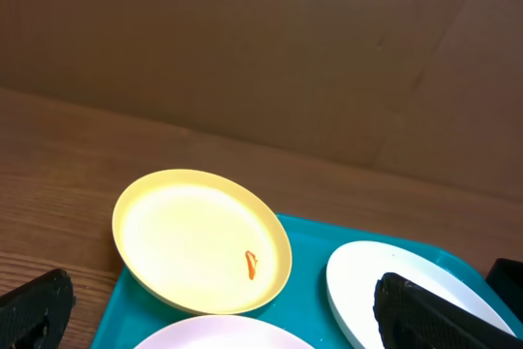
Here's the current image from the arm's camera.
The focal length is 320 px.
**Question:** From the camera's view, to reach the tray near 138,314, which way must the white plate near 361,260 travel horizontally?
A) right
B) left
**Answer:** B) left

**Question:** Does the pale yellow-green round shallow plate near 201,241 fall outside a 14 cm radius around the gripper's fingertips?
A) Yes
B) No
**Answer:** A) Yes

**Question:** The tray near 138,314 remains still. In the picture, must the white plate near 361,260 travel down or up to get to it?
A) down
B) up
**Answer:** A) down

